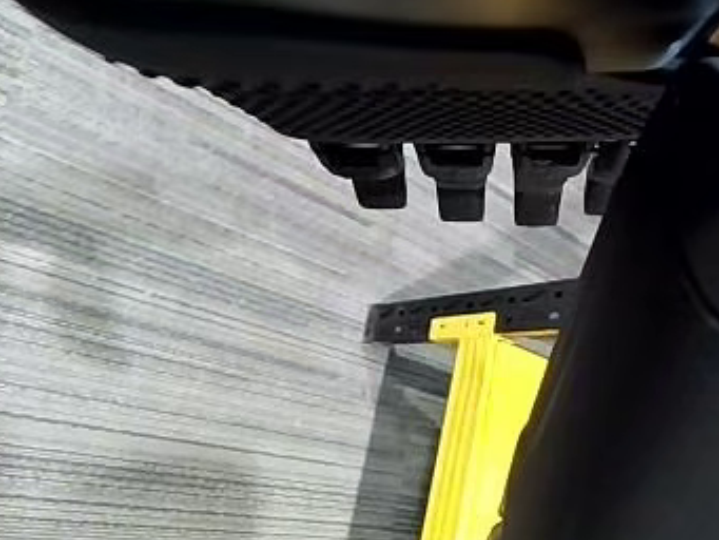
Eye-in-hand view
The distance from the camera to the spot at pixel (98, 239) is 64.2 cm.
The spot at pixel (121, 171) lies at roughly 65.6 cm from the camera.
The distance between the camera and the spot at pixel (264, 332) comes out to 70.6 cm.
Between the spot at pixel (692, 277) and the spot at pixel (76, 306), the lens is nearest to the spot at pixel (692, 277).
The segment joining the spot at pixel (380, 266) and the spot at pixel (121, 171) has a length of 28.2 cm.
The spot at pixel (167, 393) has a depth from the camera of 65.5 cm.
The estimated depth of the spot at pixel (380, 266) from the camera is 77.8 cm.
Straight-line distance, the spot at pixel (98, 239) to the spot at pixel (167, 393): 15.3 cm.
